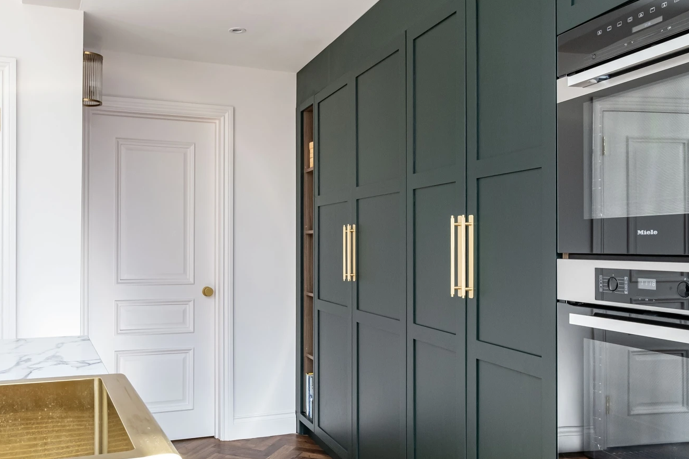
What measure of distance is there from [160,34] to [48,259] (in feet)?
4.46

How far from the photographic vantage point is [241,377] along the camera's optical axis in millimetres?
3828

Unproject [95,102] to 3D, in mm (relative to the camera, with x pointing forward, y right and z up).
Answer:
(3172, -1322, 674)

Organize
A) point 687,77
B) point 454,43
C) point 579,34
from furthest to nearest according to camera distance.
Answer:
point 454,43 → point 579,34 → point 687,77

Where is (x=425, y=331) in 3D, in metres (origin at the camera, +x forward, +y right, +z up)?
(2.47, 0.31, -0.40)

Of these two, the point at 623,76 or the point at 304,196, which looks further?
the point at 304,196

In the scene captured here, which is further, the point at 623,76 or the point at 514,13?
the point at 514,13

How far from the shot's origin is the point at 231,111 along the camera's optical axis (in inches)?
151

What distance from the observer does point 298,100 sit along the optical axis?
396 cm

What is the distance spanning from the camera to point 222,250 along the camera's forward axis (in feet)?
12.4

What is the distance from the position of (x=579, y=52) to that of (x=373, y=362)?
1.67 metres

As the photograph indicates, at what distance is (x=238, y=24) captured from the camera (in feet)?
10.4

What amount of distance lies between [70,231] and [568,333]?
7.04ft

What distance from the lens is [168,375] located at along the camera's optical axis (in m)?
3.70

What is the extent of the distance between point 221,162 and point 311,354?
1323 mm

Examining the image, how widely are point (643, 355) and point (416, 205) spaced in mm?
1169

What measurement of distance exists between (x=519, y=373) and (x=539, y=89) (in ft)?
2.79

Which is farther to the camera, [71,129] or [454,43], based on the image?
[71,129]

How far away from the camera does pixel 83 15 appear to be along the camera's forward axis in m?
2.86

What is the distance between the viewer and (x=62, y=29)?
2.79 metres

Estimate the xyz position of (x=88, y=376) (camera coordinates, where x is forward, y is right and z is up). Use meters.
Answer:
(1.30, -0.56, -0.33)

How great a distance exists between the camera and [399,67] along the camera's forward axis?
2.70 m

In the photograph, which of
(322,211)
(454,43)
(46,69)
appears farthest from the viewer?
(322,211)
